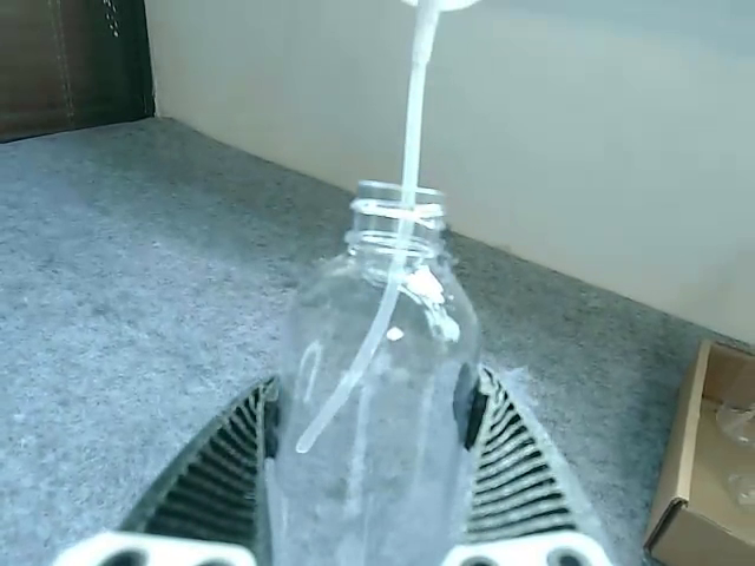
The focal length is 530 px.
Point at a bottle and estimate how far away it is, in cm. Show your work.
Location: (375, 495)
Endpoints: (283, 371), (476, 382)
Span in the image = √((476 − 283)² + (382 − 371)²) = 193 px
Real span ≈ 4.3 cm
Depth = focal length × real span / span in the image = 530 × 4.3 / 193 = 11.8 cm
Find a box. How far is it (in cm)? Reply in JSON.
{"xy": [698, 527], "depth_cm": 23.2}
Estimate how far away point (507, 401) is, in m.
0.115
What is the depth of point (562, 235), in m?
0.484
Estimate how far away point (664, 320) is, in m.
0.441
